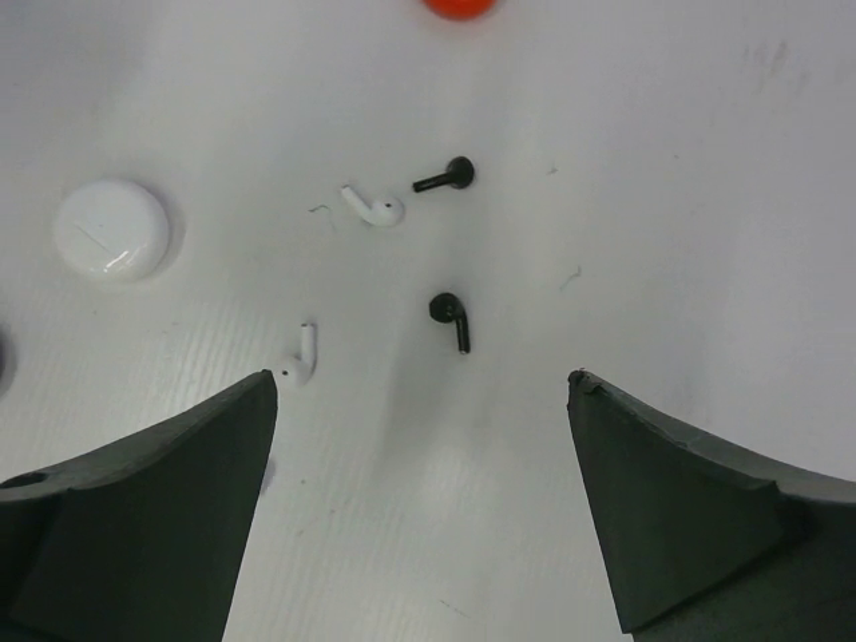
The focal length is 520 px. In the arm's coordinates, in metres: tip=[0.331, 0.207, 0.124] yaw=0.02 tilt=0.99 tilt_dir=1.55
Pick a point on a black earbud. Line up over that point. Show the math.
Black earbud: at (447, 308)
Spot straight below the gripper: (406, 378)
Error right in the image: about 0.020 m
Error up in the image: about 0.035 m
Image right, in the arm's axes = (cos(yaw), sin(yaw)) = (cos(0.02), sin(0.02)) = (1.000, 0.020)
Image up, in the arm's axes = (-sin(yaw), cos(yaw)) = (-0.020, 1.000)
Move = error right * image right + error up * image up = 0.020 * (1.000, 0.020) + 0.035 * (-0.020, 1.000) = (0.019, 0.035) m
Target = tip + move = (0.331, 0.207) + (0.019, 0.035) = (0.350, 0.242) m
Length of the move = sqrt(0.019^2 + 0.035^2) = 0.040 m
Lined up before the move (within 0.02 m)? 0.040 >= 0.02, so no
